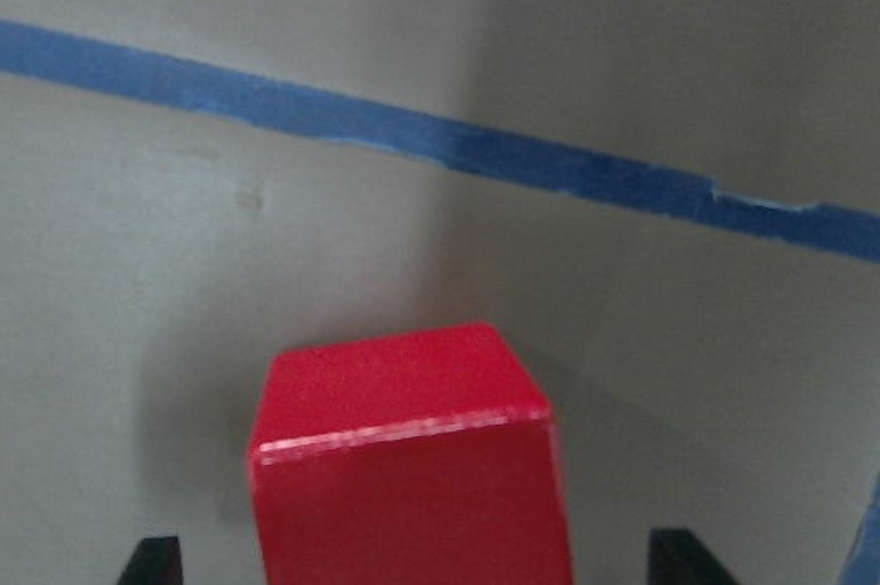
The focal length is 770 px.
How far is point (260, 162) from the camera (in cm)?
15.8
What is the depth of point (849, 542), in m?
0.179
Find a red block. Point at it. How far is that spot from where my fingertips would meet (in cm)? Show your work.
Where the fingertips would meet: pixel (408, 551), depth ≈ 16.0 cm
Red block: pixel (405, 467), depth ≈ 12.2 cm
Forward = object depth − fingertip depth = 12.2 − 16.0 = -3.8 cm
Right of the fingertips ≈ -0.3 cm
Down from the fingertips ≈ -2.7 cm
Distance = √(forward² + right² + down²) = √((-3.8)² + (-0.3)² + (-2.7)²) = 4.7 cm
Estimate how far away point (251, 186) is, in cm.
15.9
